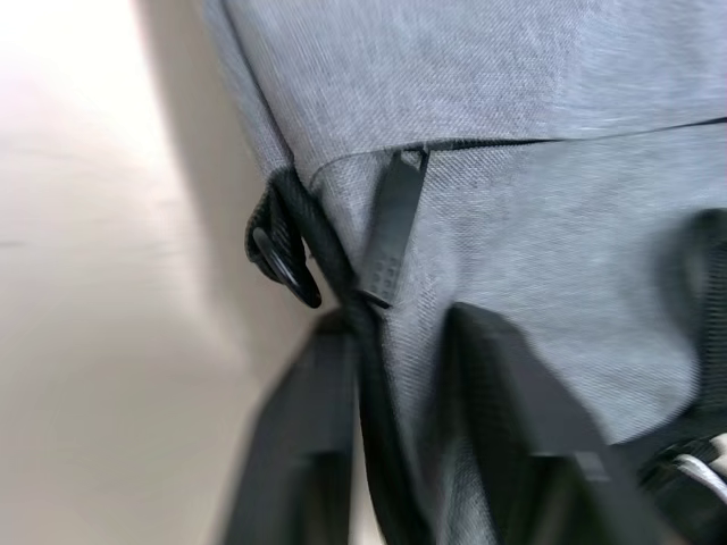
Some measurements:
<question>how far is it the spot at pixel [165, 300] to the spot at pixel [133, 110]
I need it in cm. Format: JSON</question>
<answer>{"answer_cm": 5.1}</answer>
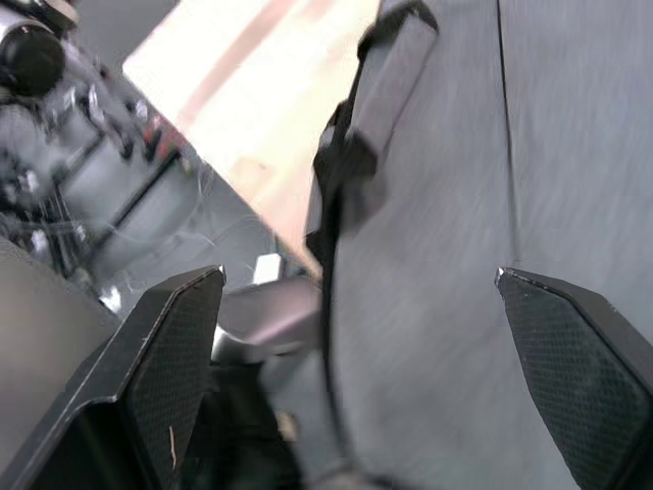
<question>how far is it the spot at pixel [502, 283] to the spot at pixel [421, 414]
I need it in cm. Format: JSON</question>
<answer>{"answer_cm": 9.1}</answer>
